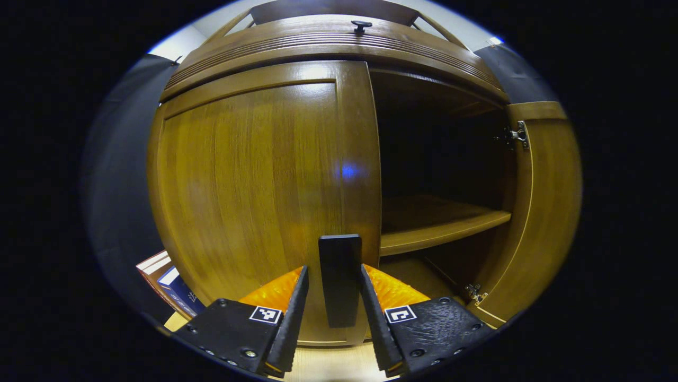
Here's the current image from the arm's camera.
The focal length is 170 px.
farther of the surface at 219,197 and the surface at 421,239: surface at 421,239
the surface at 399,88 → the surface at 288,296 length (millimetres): 273
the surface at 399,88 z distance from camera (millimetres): 175
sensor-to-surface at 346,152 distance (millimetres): 135
